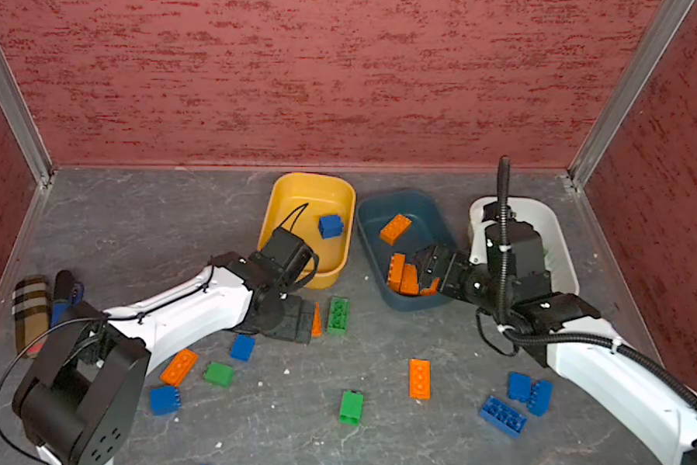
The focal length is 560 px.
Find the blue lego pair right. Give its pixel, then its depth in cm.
(537, 395), 89.7 cm
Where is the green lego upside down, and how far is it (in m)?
(340, 307), 1.003 m
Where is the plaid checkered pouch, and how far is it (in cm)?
(31, 299), 99.1 cm
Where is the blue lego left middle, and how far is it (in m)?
(164, 400), 0.889 m
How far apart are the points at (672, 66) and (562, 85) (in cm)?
18.0
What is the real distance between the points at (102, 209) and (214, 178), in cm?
24.3
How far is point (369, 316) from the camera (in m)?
1.01
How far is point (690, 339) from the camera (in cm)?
94.2
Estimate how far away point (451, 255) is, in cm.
78.3
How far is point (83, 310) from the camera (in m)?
0.51
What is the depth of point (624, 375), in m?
0.52
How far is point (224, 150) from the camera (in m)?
1.24
